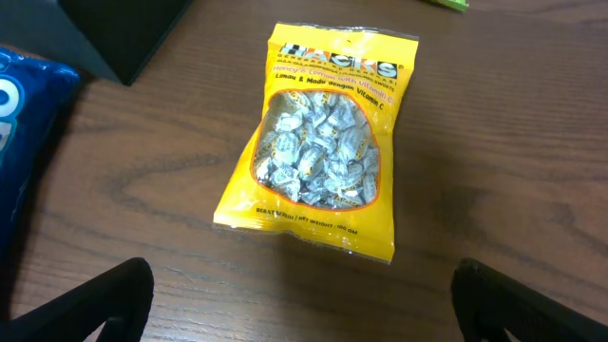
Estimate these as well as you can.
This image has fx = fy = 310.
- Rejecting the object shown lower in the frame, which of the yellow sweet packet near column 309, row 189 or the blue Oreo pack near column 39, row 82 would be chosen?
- The blue Oreo pack.
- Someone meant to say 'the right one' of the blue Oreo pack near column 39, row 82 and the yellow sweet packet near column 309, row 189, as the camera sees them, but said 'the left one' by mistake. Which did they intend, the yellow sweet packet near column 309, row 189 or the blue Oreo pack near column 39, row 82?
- The yellow sweet packet.
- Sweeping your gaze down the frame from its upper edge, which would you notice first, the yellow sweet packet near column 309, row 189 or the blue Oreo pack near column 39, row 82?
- The blue Oreo pack.
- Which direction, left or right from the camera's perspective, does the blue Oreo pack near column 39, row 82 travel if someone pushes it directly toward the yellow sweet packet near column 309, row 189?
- Right.
